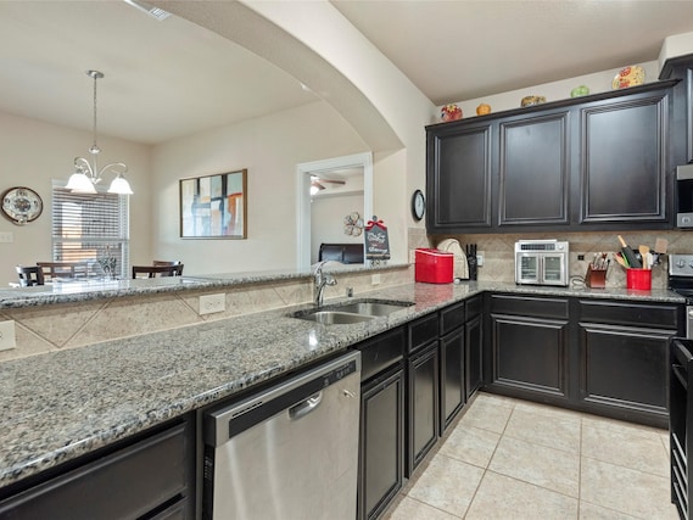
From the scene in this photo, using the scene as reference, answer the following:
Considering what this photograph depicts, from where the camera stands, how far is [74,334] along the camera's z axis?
1204mm

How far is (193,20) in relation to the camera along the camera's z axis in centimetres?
178

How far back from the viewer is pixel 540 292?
102 inches

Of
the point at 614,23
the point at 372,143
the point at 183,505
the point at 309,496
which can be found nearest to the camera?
the point at 183,505

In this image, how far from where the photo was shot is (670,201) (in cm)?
242

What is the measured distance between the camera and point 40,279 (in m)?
3.16

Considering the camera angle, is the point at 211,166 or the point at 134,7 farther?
the point at 211,166

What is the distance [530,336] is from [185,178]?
4648 mm

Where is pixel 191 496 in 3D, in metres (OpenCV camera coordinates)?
(-0.36, 0.56, 0.86)

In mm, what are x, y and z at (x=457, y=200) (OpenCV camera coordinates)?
(1028, -551, 3272)

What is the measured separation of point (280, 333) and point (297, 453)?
456 mm

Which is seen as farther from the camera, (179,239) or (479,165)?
(179,239)

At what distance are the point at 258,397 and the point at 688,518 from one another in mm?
1569

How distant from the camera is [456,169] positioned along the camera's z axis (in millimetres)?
3269

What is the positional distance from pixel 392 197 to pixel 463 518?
2.30 meters

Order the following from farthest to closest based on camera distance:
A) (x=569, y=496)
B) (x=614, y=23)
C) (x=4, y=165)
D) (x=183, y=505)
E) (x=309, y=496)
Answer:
(x=4, y=165) > (x=614, y=23) > (x=569, y=496) > (x=309, y=496) > (x=183, y=505)

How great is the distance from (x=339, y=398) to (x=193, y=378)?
51cm

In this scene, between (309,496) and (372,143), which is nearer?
(309,496)

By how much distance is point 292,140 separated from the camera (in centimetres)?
395

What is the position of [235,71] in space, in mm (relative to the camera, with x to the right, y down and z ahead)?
(-953, -1635, 3143)

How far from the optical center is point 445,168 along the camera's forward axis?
10.9 ft

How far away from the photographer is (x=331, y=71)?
2272mm

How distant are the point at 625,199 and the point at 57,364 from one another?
3.35 meters
